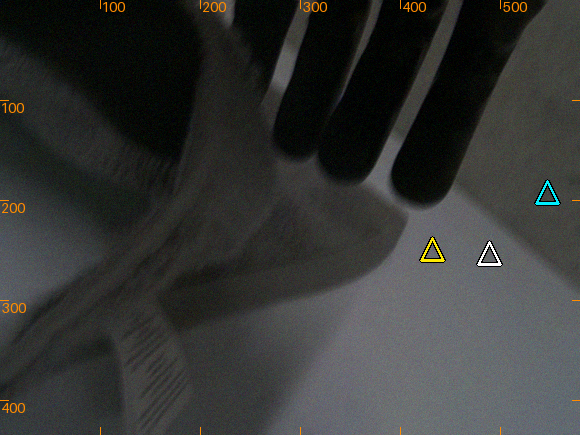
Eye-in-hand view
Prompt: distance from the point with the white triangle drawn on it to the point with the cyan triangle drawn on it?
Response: 13.2 centimeters.

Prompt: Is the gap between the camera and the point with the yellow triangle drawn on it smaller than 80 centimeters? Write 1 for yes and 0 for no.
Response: 1

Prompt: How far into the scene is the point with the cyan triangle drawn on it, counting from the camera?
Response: 61.9 centimeters.

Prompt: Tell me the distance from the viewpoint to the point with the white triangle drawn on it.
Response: 57.8 centimeters.

